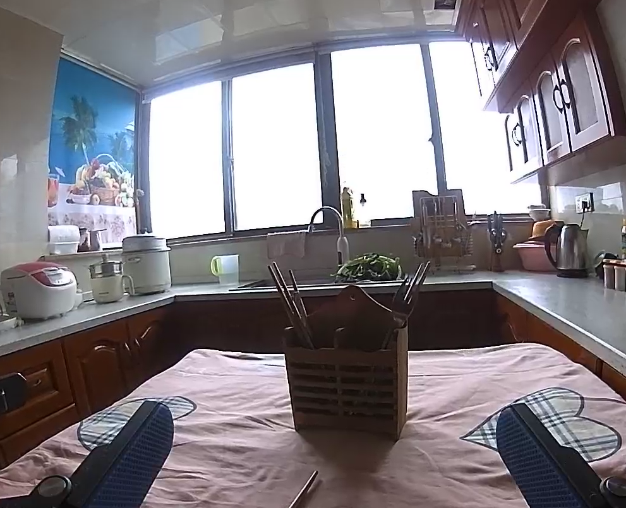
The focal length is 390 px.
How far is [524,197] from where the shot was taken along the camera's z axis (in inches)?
80.71

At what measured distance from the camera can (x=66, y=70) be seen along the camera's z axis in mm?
1792

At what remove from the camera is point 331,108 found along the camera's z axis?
2339 mm

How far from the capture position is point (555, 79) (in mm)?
1122

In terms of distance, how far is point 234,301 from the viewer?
5.558ft

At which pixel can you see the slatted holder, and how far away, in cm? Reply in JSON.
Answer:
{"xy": [347, 385], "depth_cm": 45.3}

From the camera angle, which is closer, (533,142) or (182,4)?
(533,142)

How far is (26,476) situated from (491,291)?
154.2cm

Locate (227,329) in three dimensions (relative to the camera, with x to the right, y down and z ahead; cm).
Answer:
(-38.8, 33.8, 171.2)

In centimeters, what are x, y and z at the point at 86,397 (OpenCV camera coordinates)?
(-81.6, 48.9, 114.9)

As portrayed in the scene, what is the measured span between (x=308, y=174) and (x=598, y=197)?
5.432 ft

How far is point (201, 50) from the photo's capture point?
2235mm

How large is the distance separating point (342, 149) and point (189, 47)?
1.214 m

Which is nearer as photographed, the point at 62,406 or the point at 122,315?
the point at 62,406

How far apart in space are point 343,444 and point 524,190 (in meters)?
2.122

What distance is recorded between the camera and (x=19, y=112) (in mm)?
1394

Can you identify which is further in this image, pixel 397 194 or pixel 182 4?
pixel 397 194

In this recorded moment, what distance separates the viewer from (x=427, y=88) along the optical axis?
2.206m
